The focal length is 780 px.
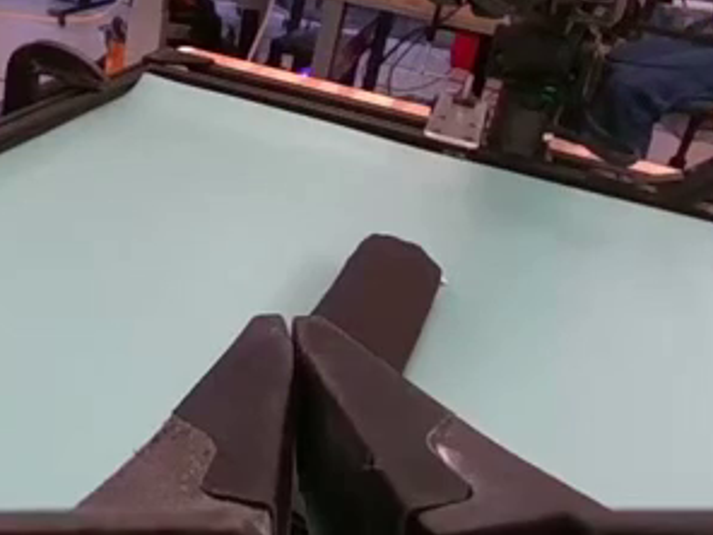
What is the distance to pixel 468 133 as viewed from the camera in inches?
29.08

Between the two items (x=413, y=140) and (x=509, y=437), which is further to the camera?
(x=413, y=140)

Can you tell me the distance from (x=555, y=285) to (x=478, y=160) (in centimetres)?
22.6

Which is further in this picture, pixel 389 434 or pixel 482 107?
pixel 482 107

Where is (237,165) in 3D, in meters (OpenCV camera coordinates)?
(-0.096, -0.082, 0.614)

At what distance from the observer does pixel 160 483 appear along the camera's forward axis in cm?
6.1

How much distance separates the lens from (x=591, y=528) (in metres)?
0.040

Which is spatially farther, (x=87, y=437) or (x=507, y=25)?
(x=507, y=25)

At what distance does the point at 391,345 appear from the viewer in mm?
414

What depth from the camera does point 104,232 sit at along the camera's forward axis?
0.471 m

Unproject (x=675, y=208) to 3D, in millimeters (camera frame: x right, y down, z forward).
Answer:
(274, -54, 740)

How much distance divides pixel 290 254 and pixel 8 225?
177mm

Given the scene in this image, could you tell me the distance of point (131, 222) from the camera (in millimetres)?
488

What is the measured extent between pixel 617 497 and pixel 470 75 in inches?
17.87

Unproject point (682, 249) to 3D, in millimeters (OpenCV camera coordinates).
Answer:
(248, -16, 660)

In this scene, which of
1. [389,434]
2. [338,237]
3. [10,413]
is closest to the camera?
[389,434]

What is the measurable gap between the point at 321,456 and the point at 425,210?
533 mm

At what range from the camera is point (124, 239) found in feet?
1.534

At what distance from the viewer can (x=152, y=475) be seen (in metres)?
0.062

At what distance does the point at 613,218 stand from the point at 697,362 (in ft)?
0.697

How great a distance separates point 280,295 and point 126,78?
0.364 metres

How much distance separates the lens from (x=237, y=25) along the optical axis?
2.377 m

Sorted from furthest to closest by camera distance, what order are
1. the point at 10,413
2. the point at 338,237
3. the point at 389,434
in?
the point at 338,237 > the point at 10,413 > the point at 389,434
